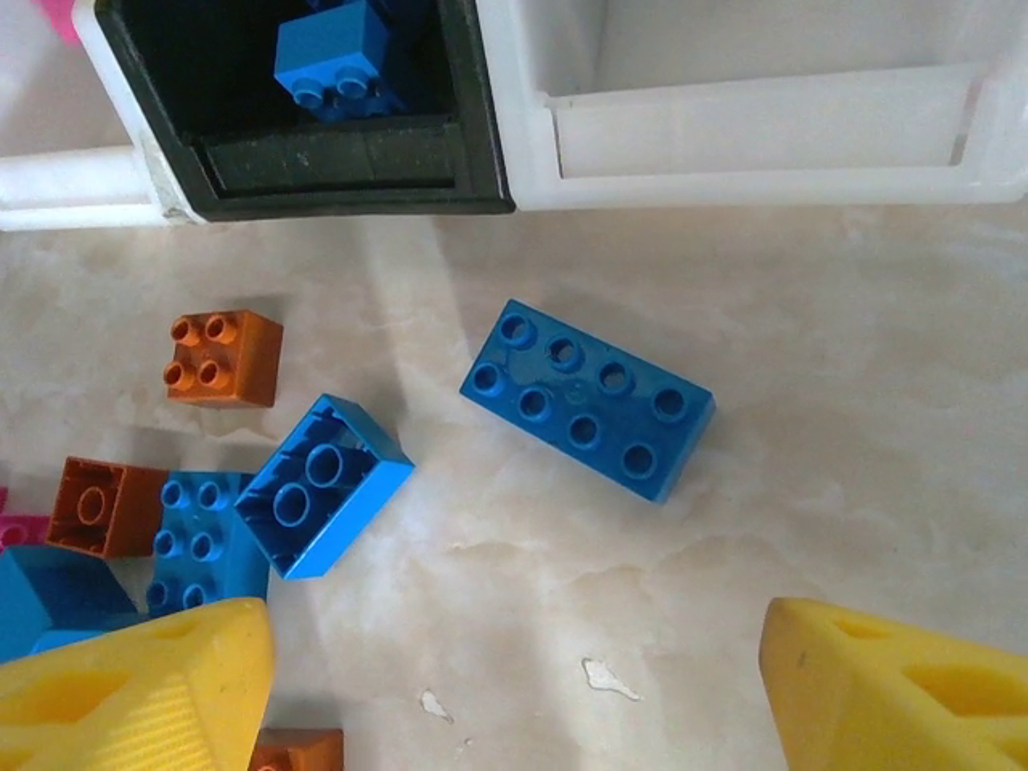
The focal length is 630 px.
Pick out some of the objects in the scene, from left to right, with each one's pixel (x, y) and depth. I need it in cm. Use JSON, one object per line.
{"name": "pink toy brick", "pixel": [15, 529], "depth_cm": 23.0}
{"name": "blue toy brick", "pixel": [50, 596], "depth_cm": 21.0}
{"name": "white plastic bin", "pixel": [68, 159], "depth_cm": 23.5}
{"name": "orange toy brick", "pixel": [105, 509], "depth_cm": 21.8}
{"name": "black plastic bin", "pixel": [199, 73], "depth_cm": 20.4}
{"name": "blue toy brick", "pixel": [204, 553], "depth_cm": 20.1}
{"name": "orange toy brick", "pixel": [220, 358], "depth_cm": 21.8}
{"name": "blue toy brick", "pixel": [326, 58], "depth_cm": 18.7}
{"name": "blue toy brick", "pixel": [338, 468], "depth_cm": 19.6}
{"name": "white plastic bin", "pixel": [599, 103], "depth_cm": 15.6}
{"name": "blue toy brick", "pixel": [630, 420], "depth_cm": 16.2}

